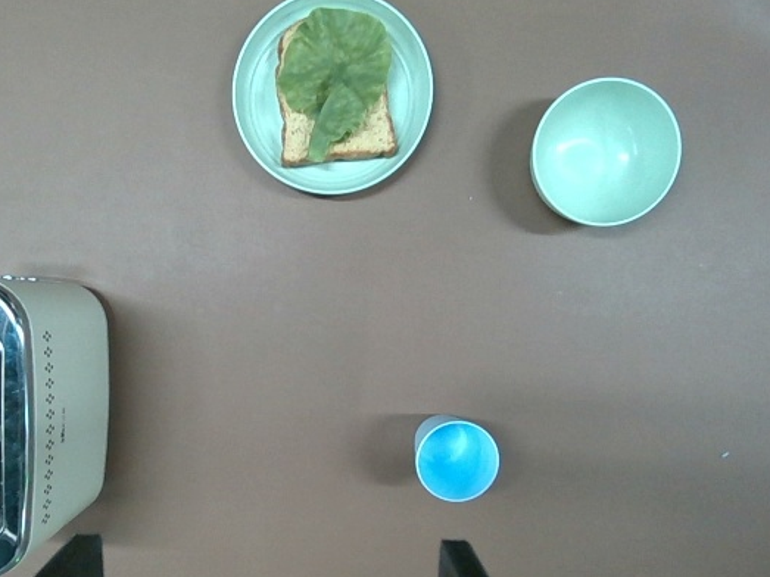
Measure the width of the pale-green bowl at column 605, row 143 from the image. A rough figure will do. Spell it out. One hundred thirty-five millimetres.
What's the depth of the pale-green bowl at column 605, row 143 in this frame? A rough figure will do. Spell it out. Five hundred sixty-five millimetres.
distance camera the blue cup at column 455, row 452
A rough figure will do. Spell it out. Five hundred ninety-one millimetres.
